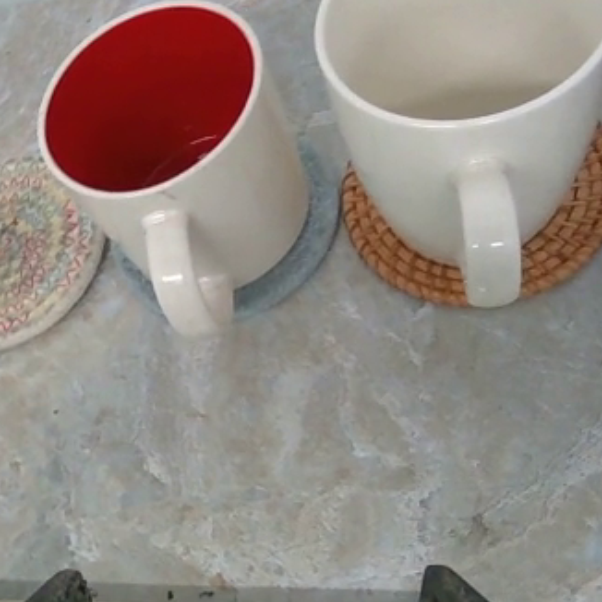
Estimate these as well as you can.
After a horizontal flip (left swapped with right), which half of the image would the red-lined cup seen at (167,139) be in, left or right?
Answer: right
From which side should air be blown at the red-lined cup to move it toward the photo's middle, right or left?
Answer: left
